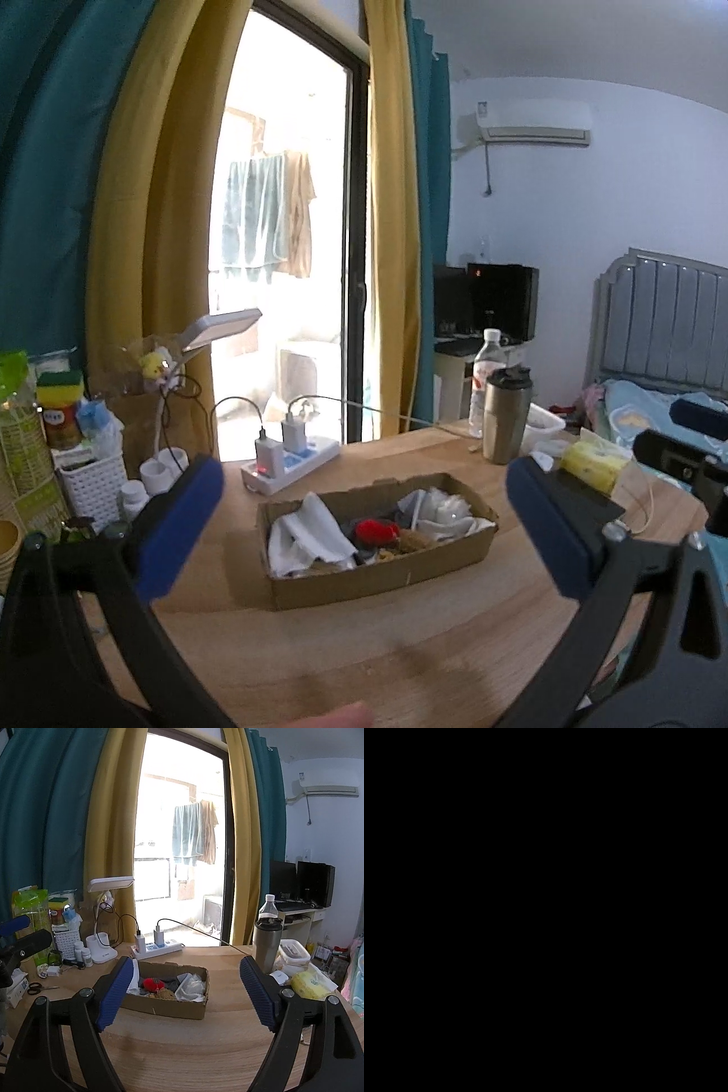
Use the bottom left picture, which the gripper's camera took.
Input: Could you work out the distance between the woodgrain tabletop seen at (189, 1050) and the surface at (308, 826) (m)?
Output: Looks like 2.385 m.
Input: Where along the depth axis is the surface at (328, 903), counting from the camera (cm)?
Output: Estimated at 134.4 cm.
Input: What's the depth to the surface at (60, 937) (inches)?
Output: The depth is 19.1 in.
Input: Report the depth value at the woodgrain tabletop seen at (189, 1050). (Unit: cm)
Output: It's about 24.7 cm away.
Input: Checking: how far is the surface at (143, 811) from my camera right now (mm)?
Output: I'd say 1801 mm.
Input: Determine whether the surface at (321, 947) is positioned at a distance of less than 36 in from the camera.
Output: No.
